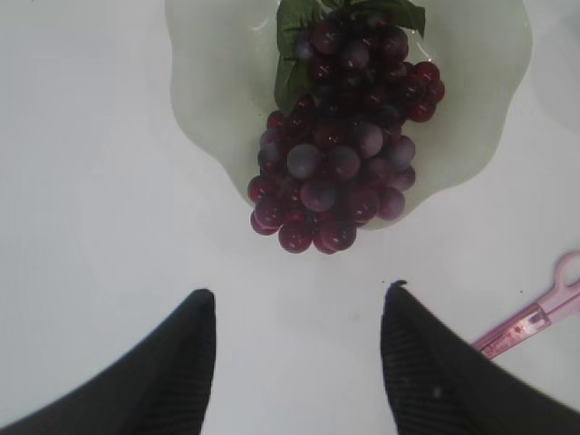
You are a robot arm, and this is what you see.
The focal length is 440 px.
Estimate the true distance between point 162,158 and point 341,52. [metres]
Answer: Roughly 0.155 m in a straight line.
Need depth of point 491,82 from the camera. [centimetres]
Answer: Somewhere near 27.6 cm.
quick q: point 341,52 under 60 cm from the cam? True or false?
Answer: true
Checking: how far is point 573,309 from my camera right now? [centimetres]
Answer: The depth is 33.1 cm.
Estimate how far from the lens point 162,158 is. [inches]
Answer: That's 13.1 in.
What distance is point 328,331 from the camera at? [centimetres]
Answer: It's 33.9 cm away.
